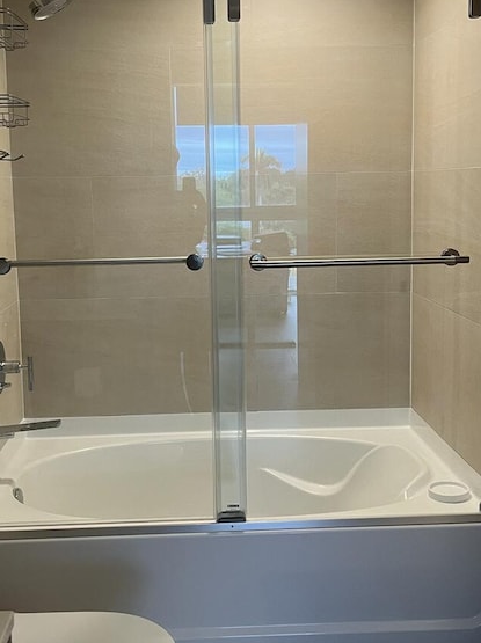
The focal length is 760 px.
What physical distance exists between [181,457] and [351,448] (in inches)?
24.5

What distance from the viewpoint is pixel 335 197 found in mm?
2589

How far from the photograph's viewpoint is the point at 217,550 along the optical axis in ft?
7.70

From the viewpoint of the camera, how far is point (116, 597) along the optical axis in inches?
91.7

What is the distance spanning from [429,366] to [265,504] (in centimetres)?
77

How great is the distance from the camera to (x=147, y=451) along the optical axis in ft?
8.88

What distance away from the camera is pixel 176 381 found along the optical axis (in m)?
2.72

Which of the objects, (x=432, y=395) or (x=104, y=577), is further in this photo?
(x=432, y=395)

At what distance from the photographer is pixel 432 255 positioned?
2.58 m

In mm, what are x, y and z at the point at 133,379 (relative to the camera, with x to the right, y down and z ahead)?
(-387, 209, 2750)

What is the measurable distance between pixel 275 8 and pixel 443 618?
6.41 ft

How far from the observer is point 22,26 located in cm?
227

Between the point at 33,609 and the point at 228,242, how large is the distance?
1.27m

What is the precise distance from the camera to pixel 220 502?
7.97ft

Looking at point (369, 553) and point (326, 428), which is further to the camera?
point (326, 428)

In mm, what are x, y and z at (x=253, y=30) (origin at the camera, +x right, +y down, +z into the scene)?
(41, -912, 2323)

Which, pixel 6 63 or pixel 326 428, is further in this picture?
pixel 326 428

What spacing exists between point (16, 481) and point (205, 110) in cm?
138

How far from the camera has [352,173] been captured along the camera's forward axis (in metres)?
2.60

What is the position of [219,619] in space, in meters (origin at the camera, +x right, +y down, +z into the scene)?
(-0.07, 0.90, 2.37)

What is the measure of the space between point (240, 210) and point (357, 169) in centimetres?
46
